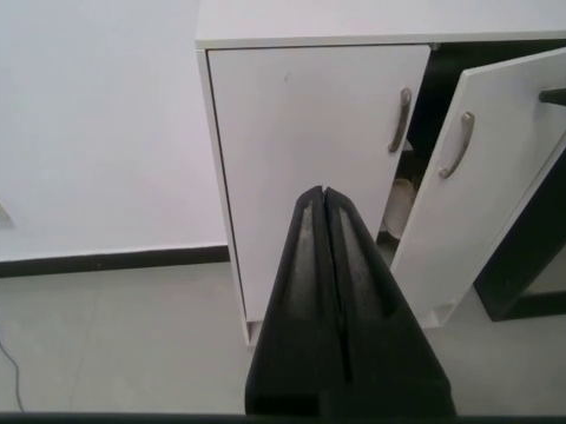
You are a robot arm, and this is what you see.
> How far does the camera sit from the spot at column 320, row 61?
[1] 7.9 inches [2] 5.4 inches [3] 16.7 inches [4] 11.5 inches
3
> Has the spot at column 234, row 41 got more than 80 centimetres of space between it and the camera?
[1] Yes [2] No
2
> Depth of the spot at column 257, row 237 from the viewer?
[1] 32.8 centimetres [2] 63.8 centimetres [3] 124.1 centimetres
2
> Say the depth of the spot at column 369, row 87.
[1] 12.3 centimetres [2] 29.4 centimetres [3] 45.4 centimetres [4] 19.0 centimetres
3
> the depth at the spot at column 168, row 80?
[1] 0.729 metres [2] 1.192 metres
1
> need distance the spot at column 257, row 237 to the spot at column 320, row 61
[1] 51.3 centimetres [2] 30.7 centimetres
2
